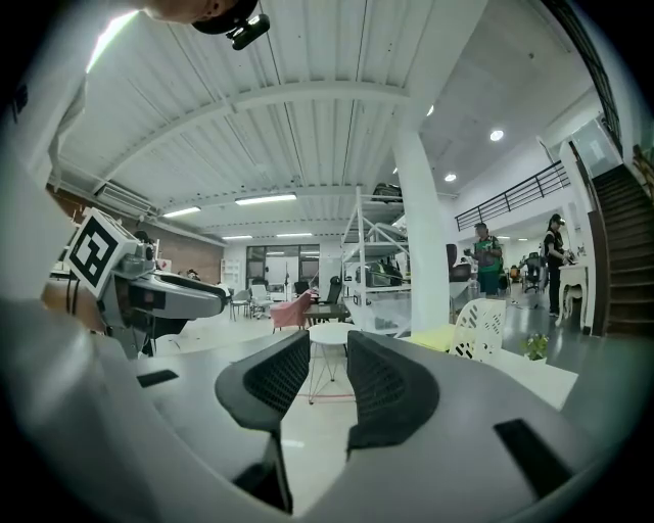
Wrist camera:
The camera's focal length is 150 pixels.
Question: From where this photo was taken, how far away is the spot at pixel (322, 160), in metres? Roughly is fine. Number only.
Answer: 2.21

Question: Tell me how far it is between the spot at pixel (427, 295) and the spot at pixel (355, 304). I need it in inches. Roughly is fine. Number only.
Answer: 59

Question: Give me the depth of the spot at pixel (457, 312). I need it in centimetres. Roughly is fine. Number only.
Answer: 169

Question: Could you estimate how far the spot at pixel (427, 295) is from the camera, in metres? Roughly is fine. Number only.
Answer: 1.09

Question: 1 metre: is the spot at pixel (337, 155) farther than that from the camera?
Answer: Yes.

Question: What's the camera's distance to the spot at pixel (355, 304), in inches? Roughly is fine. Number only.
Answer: 97

